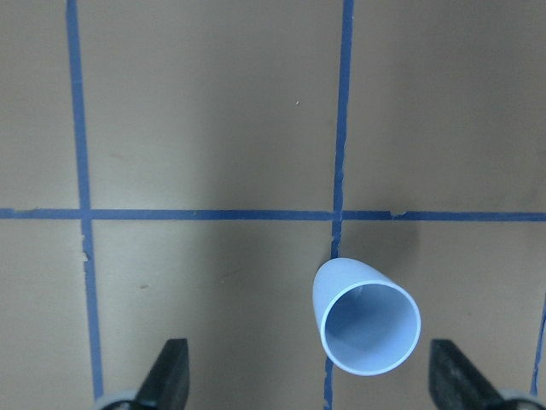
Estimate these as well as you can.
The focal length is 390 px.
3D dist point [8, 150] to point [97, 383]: 27 cm.
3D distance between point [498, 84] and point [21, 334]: 57 cm.
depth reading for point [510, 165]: 43 cm.
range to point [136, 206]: 41 cm.
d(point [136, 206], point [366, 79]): 27 cm.
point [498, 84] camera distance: 41 cm.
